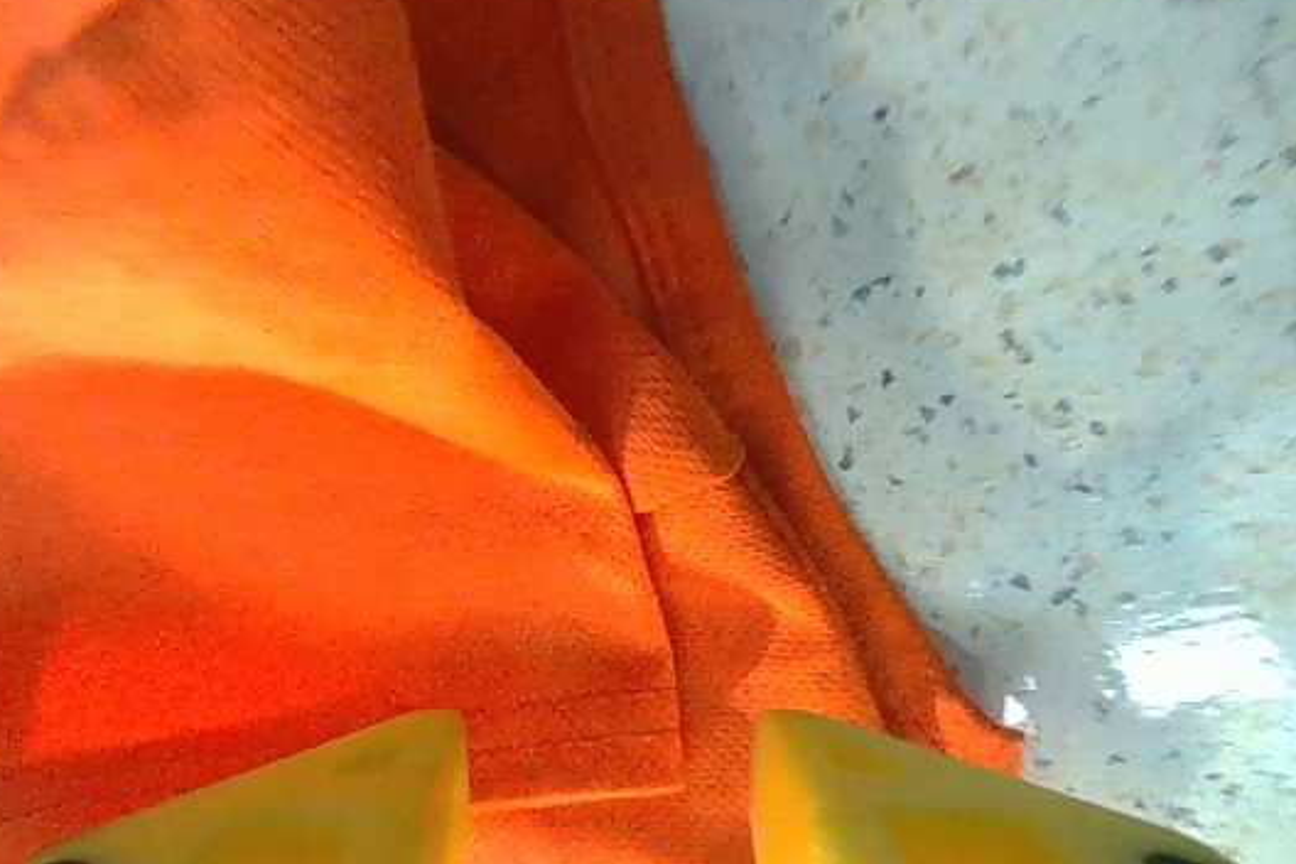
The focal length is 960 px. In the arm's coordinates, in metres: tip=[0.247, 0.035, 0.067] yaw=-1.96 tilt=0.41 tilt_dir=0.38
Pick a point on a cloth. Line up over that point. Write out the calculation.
Cloth: at (293, 381)
Where the gripper would land: (705, 591)
Gap right in the picture ≈ -0.056 m
Gap up in the picture ≈ 0.031 m
Picture right, in the arm's axes = (cos(yaw), sin(yaw)) = (cos(-1.96), sin(-1.96)) = (-0.379, -0.925)
Picture up, in the arm's axes = (-sin(yaw), cos(yaw)) = (0.925, -0.379)
Move = gap right · picture right + gap up · picture up = -0.056 · (-0.379, -0.925) + 0.031 · (0.925, -0.379) = (0.050, 0.040) m
Goal = tip + move = (0.247, 0.035) + (0.050, 0.040) = (0.297, 0.075) m
Length of the move = √(0.050² + 0.040²) = 0.064 m
Lined up before moving (within 0.02 m)? 0.064 ≥ 0.02, so no
